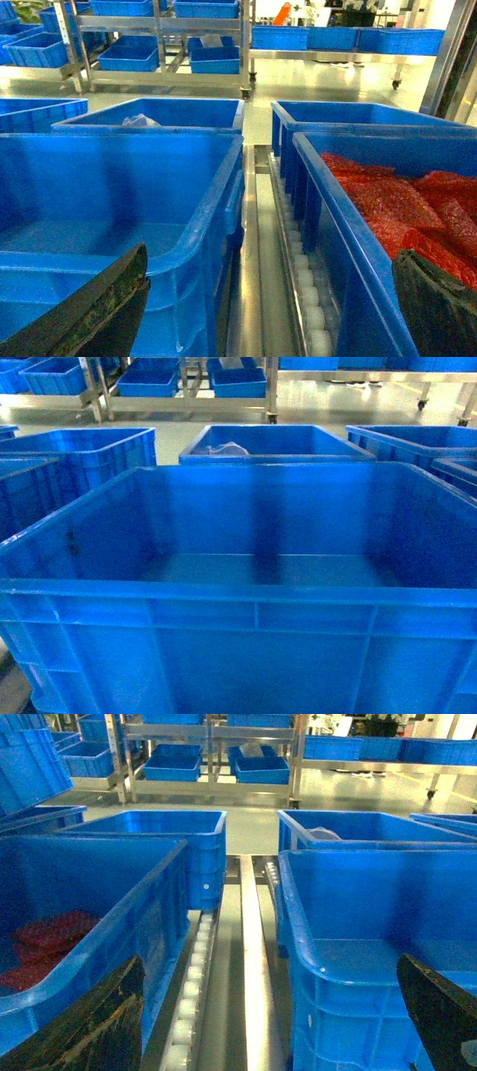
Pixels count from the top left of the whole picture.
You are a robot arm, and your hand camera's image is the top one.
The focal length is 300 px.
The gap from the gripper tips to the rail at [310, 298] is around 33.3 cm.
